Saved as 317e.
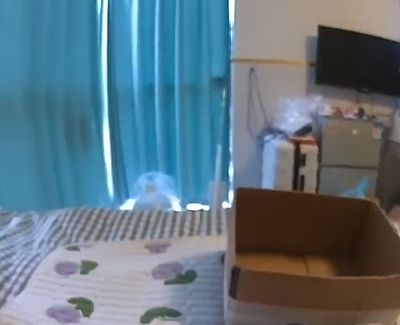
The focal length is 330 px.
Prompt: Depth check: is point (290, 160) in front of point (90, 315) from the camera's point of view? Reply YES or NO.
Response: NO

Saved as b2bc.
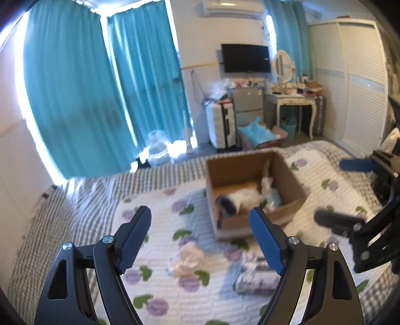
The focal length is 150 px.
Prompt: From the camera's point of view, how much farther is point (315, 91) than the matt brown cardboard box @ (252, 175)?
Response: Roughly 1.08 m.

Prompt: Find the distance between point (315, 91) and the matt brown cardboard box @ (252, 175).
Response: Straight line: 2.19 m.

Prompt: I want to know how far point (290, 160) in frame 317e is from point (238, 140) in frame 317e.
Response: Straight line: 0.52 m.

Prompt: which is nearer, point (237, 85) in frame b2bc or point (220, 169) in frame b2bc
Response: Looks like point (220, 169) in frame b2bc.

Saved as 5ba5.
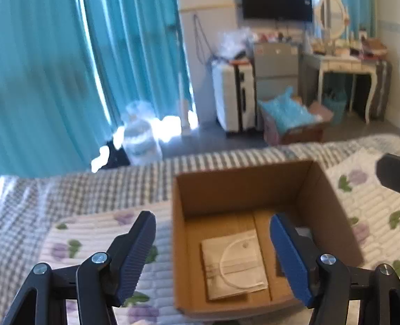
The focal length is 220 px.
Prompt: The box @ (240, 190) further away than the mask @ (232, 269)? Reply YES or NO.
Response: YES

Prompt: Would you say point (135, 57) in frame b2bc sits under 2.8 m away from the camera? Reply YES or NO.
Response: YES

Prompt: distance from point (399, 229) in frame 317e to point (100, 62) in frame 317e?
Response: The distance is about 2.12 m.

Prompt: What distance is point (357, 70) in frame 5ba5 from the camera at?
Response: Roughly 1.47 m.

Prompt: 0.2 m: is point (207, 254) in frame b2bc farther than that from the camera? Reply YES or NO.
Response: YES

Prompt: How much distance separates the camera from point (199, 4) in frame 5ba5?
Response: Close to 1.53 m.

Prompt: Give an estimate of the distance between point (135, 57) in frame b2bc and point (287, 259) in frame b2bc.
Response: ~2.34 m

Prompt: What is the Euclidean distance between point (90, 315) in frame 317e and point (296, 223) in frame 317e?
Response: It's about 0.32 m.

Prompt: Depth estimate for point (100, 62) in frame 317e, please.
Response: Maybe 2.16 m.

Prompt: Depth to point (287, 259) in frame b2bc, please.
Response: Maybe 0.06 m.

